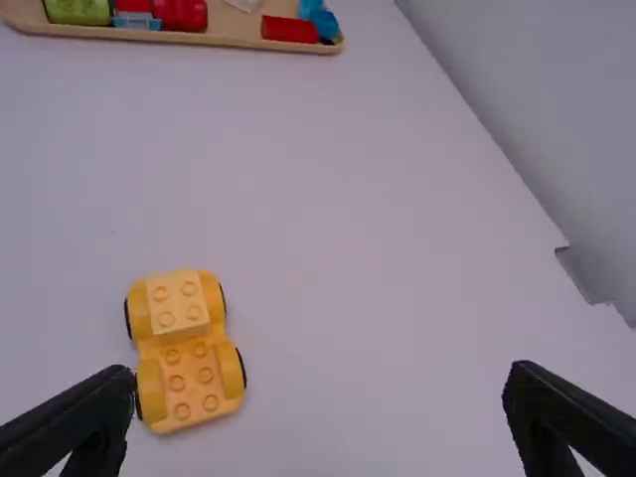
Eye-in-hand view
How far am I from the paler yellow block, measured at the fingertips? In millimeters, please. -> 159
